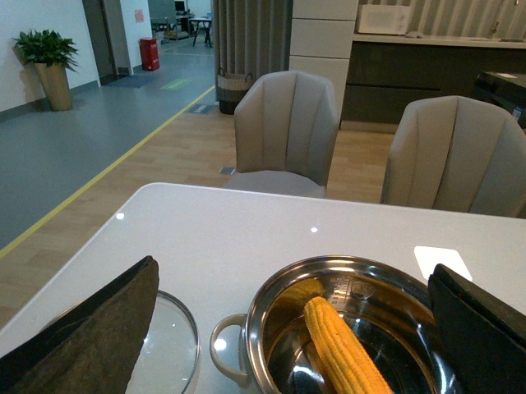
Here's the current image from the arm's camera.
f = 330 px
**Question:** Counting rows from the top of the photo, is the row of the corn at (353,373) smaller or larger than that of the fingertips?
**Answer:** The row number is larger for the corn at (353,373).

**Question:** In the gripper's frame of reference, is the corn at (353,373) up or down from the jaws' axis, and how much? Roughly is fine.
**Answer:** It's 10 inches down in the gripper's frame.

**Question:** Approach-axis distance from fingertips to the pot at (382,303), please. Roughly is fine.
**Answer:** Still 8 inches.

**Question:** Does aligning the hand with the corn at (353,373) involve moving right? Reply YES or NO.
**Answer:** YES.

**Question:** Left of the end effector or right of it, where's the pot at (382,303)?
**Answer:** That's right.

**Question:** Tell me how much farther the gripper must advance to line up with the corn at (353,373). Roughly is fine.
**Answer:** Around 5 inches forward.

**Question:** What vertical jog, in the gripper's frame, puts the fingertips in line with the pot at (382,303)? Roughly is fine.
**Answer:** Move the gripper 10 inches down.

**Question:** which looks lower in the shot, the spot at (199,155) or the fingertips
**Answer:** In the shot, the fingertips appear lower than the spot at (199,155).

